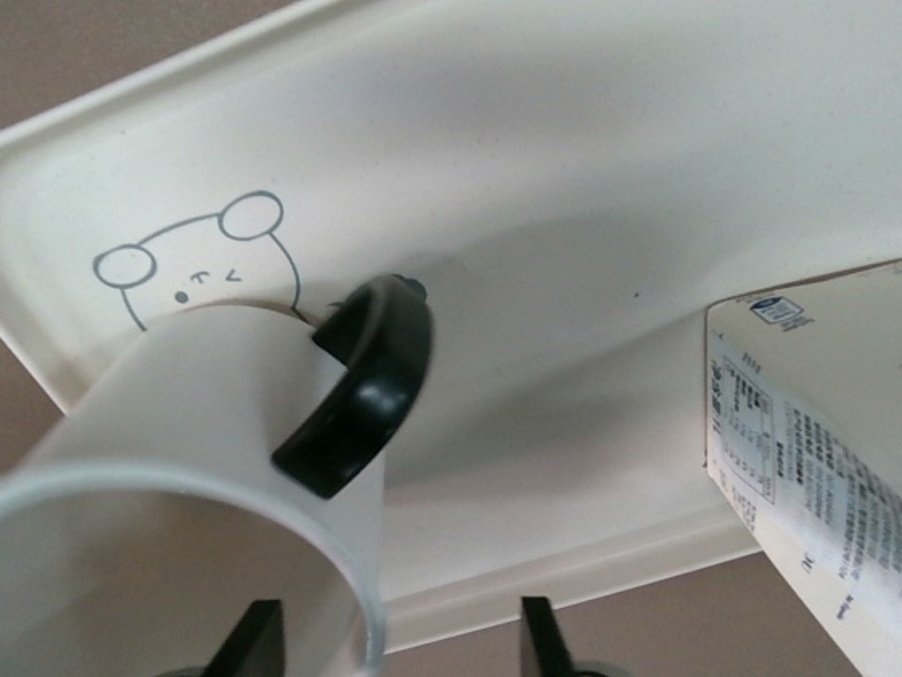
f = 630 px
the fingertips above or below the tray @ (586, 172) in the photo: below
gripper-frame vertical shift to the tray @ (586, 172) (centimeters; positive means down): -12
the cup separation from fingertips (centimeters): 8
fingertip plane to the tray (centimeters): 2
